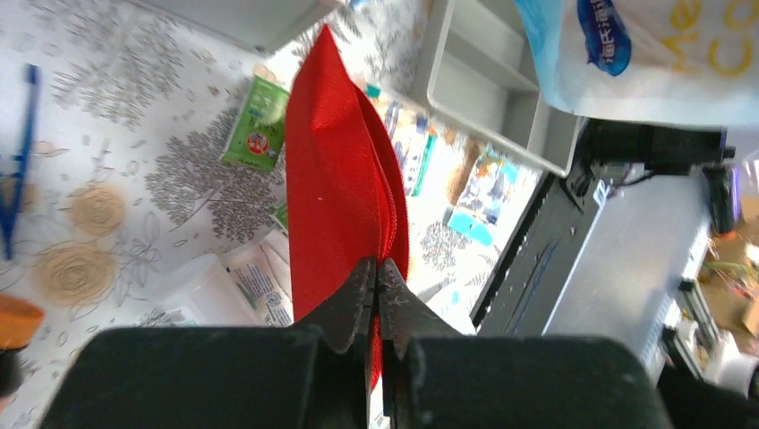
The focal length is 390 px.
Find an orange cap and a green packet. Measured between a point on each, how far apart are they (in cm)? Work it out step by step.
Orange cap: pixel (22, 315), depth ~ 20.0 cm
Green packet: pixel (257, 138), depth ~ 26.6 cm
Gap in the image plane ~ 14.8 cm
Depth gap = 26.6 - 20.0 = 6.6 cm
Total distance = sqrt(gap in the image plane**2 + depth gap**2) = sqrt(14.8**2 + 6.6**2) = 16.2 cm
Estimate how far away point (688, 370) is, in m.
0.810
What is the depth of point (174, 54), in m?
0.249
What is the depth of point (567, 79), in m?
0.112
